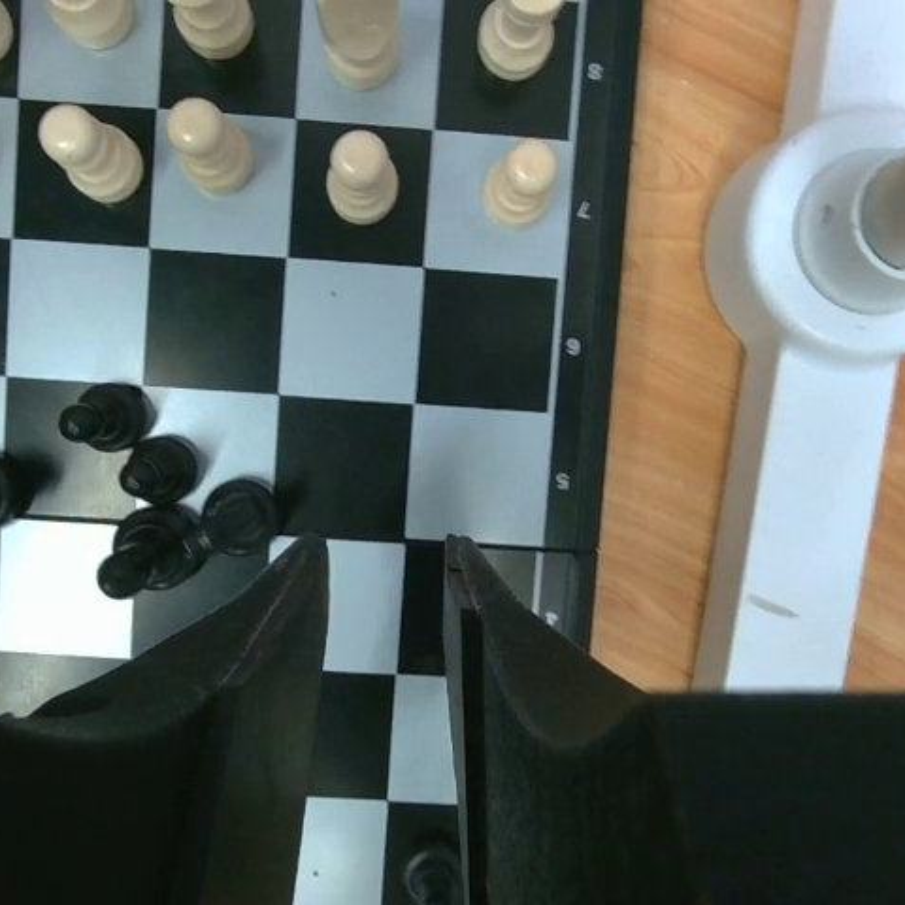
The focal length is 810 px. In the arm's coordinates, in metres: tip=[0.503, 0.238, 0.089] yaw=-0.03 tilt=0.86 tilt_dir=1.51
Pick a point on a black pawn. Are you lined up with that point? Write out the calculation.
Black pawn: pixel (104, 423)
Spot straight below the gripper: (385, 529)
Gap right in the picture ≈ -0.062 m
Gap up in the picture ≈ 0.024 m
Picture right, in the arm's axes = (cos(yaw), sin(yaw)) = (cos(-0.03), sin(-0.03)) = (1.000, -0.030)
Picture up, in the arm's axes = (-sin(yaw), cos(yaw)) = (0.030, 1.000)
Move = gap right × picture right + gap up × picture up = -0.062 × (1.000, -0.030) + 0.024 × (0.030, 1.000) = (-0.061, 0.026) m
Goal = tip + move = (0.503, 0.238) + (-0.061, 0.026) = (0.442, 0.264) m
Distance to move = √((-0.061)² + 0.026²) = 0.066 m
Lined up (within 0.02 m)? 0.066 ≥ 0.02, so no
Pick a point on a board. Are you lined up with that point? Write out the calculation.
Board: pixel (372, 362)
Spot straight below the gripper: (385, 529)
Gap right in the picture ≈ -0.003 m
Gap up in the picture ≈ 0.039 m
Picture right, in the arm's axes = (cos(yaw), sin(yaw)) = (cos(-0.03), sin(-0.03)) = (1.000, -0.030)
Picture up, in the arm's axes = (-sin(yaw), cos(yaw)) = (0.030, 1.000)
Move = gap right × picture right + gap up × picture up = -0.003 × (1.000, -0.030) + 0.039 × (0.030, 1.000) = (-0.002, 0.039) m
Goal = tip + move = (0.503, 0.238) + (-0.002, 0.039) = (0.501, 0.277) m
Distance to move = √((-0.002)² + 0.039²) = 0.039 m
Lined up (within 0.02 m)? 0.039 ≥ 0.02, so no
